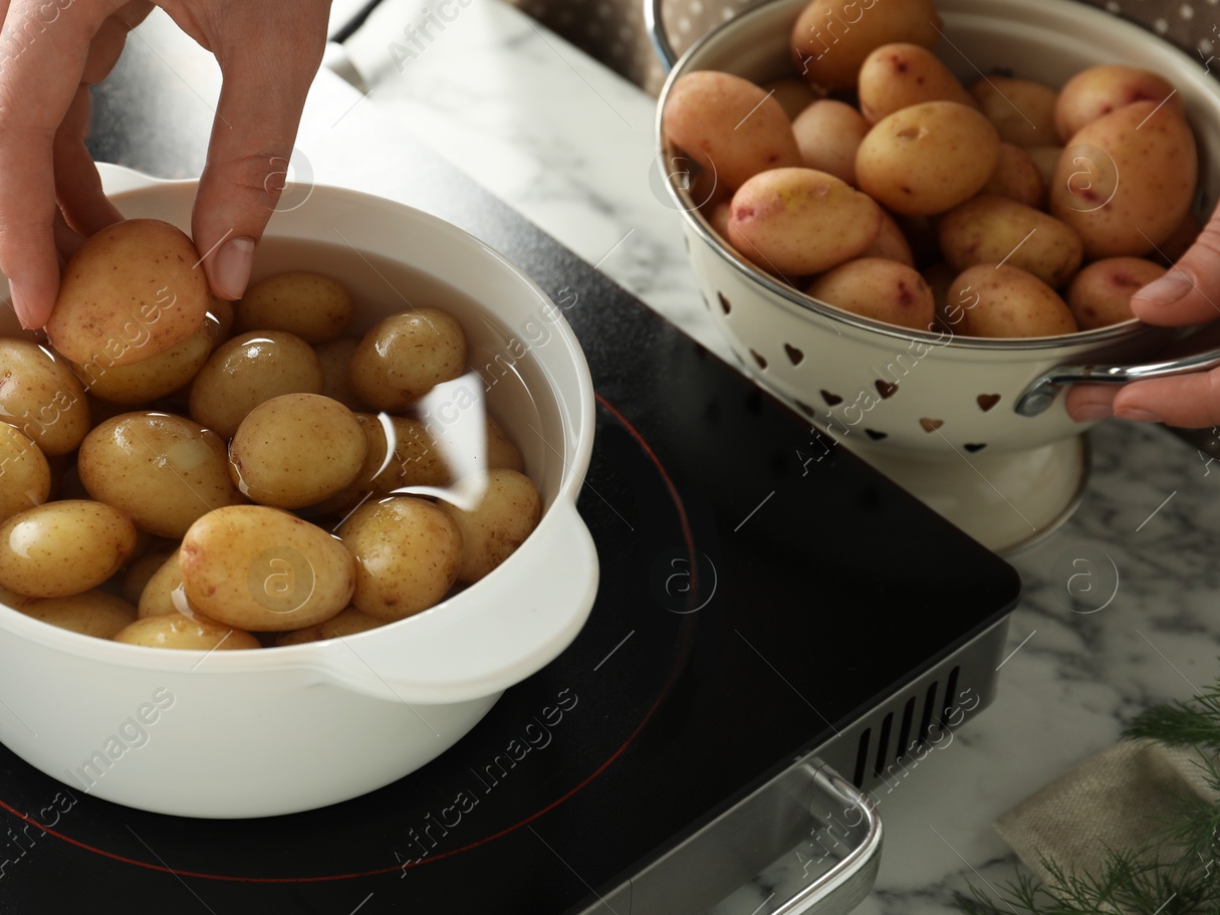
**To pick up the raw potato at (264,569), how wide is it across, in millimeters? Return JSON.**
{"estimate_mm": 34}

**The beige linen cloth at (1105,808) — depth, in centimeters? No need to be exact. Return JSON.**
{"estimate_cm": 69}

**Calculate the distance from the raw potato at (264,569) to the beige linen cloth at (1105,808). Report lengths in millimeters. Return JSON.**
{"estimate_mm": 296}

